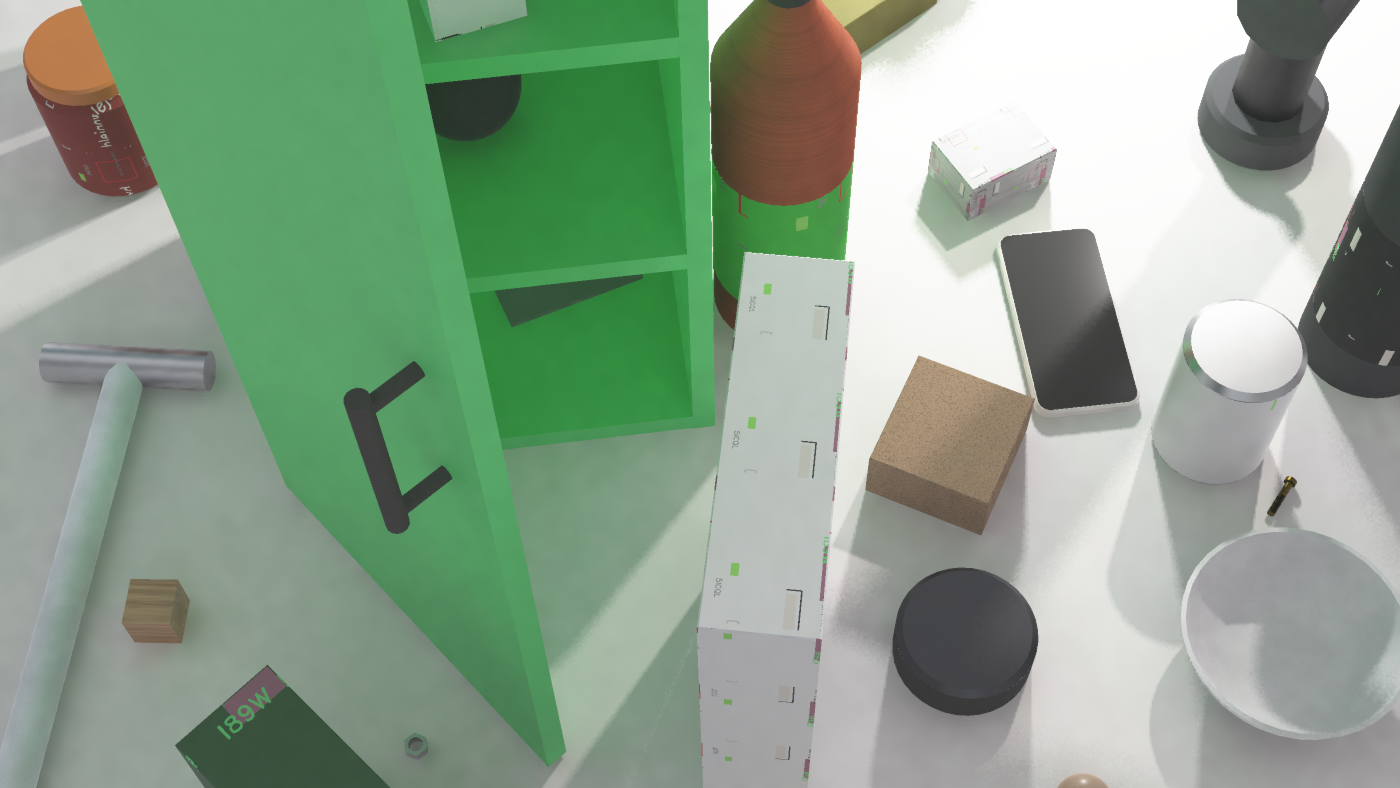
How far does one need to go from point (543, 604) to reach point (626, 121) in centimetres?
30.2

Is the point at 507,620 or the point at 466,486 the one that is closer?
the point at 466,486

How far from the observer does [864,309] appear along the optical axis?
1.283 m

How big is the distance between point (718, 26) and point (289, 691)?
0.660 m

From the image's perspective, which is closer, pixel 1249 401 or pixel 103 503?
pixel 1249 401

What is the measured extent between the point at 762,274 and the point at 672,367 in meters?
0.324

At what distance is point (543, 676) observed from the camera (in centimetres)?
101.4

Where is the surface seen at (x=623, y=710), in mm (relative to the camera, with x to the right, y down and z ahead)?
(-46, 190, 1135)

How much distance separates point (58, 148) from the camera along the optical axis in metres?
1.315

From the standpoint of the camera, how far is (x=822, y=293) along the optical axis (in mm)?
920

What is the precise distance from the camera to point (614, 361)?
4.092ft

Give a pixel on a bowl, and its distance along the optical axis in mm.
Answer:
[1294, 633], 1150 mm

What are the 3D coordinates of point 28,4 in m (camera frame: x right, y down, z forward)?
(-0.513, -0.297, 1.440)

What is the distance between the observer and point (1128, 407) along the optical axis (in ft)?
4.052

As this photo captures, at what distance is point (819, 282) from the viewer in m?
0.924

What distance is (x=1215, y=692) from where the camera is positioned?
3.568 ft

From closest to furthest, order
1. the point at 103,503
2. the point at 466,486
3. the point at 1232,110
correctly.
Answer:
the point at 466,486 < the point at 103,503 < the point at 1232,110

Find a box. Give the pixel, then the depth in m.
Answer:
(949, 444), 1.179 m

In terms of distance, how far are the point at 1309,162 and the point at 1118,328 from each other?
21.2 centimetres
